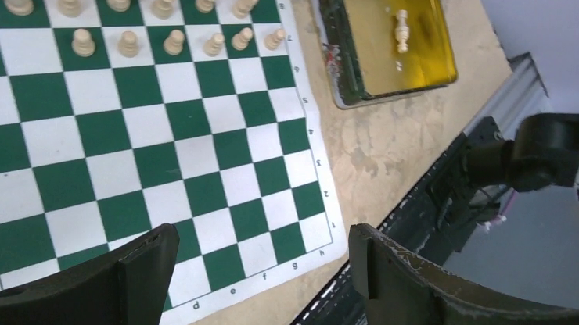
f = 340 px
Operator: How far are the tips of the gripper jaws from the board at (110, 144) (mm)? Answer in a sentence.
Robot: Distance from the claw tips to the board at (110, 144) is estimated at 206 mm.
